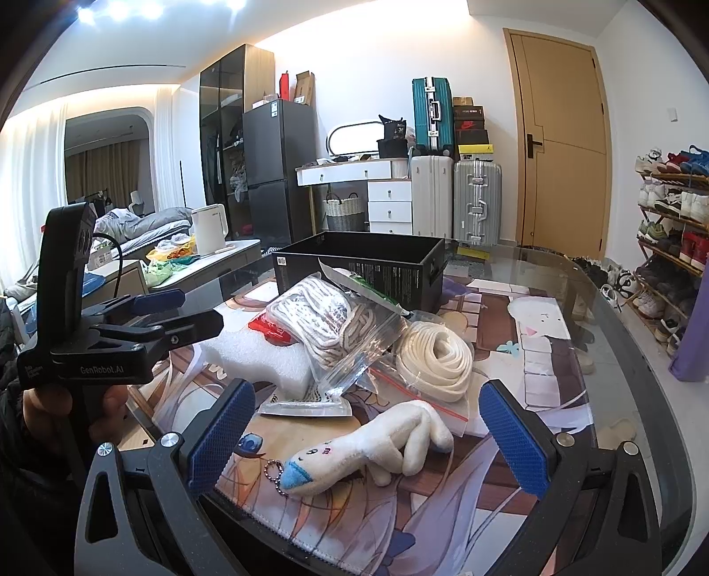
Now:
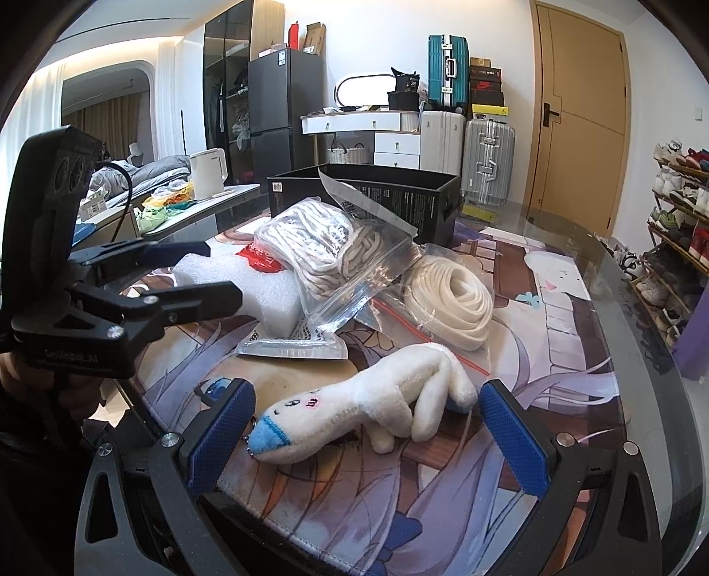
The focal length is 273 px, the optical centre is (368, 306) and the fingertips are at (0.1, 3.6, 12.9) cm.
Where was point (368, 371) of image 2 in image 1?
[368, 425]
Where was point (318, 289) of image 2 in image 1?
[325, 360]
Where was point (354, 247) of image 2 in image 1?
[352, 324]
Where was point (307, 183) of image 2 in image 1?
[307, 258]
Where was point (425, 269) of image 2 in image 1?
[412, 337]
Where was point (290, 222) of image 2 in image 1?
[296, 299]
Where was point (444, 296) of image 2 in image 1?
[428, 360]
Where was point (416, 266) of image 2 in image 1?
[404, 335]
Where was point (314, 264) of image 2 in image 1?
[320, 340]
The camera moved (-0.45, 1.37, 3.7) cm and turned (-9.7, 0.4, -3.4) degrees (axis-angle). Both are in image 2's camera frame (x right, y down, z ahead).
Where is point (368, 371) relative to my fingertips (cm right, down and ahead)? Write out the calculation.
Same point in image 1: (368, 425)
Lens distortion: small
Corrected for the turn = (368, 425) rotated by (9.7, -0.4, 3.4) degrees = (361, 373)
Shift in x = 361 - 368 = -7 px, too small to triangulate
Depth by eye ~ 10.6 cm
Right of the camera = (x - centre x) * depth / focal length = (368 - 368) * 10.6 / 273 = 0.0 cm
Down from the camera = (y - centre y) * depth / focal length = (371 - 306) * 10.6 / 273 = 2.5 cm
Offset = (right, down, depth) - fingertips = (0.0, 2.5, 10.6) - (0.1, 3.6, 12.9) = (-0.1, -1.1, -2.3) cm
Is that point where the fingertips would close? maybe
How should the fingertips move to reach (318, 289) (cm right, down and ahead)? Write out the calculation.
Same point in image 1: (325, 360)
Lens distortion: too large to triangulate
Depth by eye ~ 14.8 cm
Right of the camera = (x - centre x) * depth / focal length = (318 - 368) * 14.8 / 273 = -2.7 cm
Down from the camera = (y - centre y) * depth / focal length = (289 - 306) * 14.8 / 273 = -0.9 cm
Offset = (right, down, depth) - fingertips = (-2.7, -0.9, 14.8) - (0.1, 3.6, 12.9) = (-2.8, -4.5, 1.9) cm
Is that point where the fingertips would close? no
